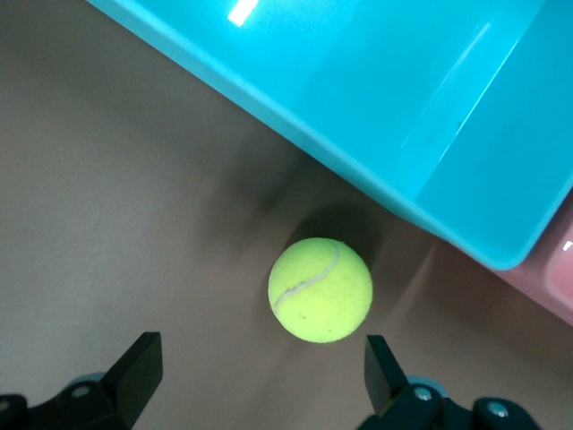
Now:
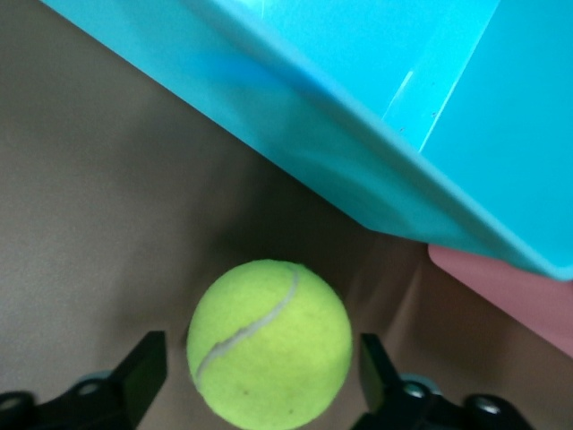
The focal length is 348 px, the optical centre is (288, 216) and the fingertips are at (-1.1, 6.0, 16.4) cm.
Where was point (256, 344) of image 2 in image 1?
[311, 291]
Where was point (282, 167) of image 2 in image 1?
[321, 162]
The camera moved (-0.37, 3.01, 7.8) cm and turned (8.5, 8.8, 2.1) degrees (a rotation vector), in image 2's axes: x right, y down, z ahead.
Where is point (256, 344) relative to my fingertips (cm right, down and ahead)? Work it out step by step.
Same point in image 1: (311, 291)
Lens distortion: small
Without the rotation = (311, 291) rotated by (-8.5, -8.8, -2.1) degrees = (261, 347)
Disparity in x = 261 − 256 = 5 px, too small to triangulate
Depth ≈ 11.8 cm
Right of the camera = (x − centre x) × depth / focal length = (256 − 288) × 11.8 / 348 = -1.1 cm
Down from the camera = (y − centre y) × depth / focal length = (344 − 216) × 11.8 / 348 = 4.3 cm
Offset = (right, down, depth) − fingertips = (-1.1, 4.3, 11.8) − (-1.1, 6.0, 16.4) = (0.0, -1.7, -4.6) cm
If I closed now, would that point be between the fingertips? no
